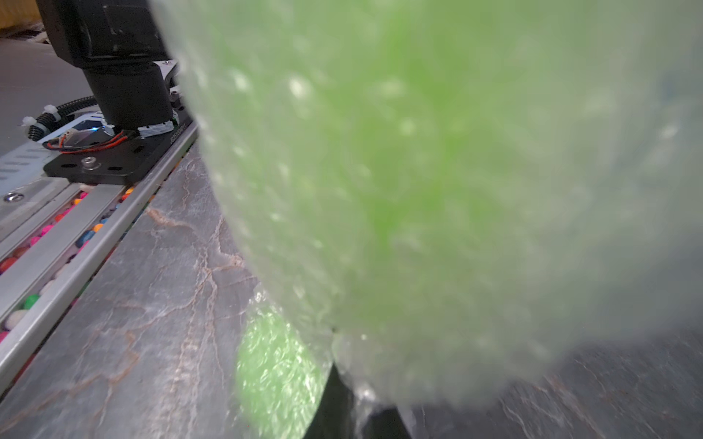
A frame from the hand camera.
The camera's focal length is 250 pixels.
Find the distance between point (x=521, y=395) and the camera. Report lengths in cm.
14.1 centimeters
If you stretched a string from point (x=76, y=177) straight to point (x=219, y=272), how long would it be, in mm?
170 millimeters
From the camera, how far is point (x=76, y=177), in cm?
21.6 centimeters
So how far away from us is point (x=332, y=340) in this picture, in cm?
7.3 centimeters
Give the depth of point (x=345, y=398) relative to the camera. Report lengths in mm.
65 millimeters
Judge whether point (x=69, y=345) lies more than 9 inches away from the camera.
no
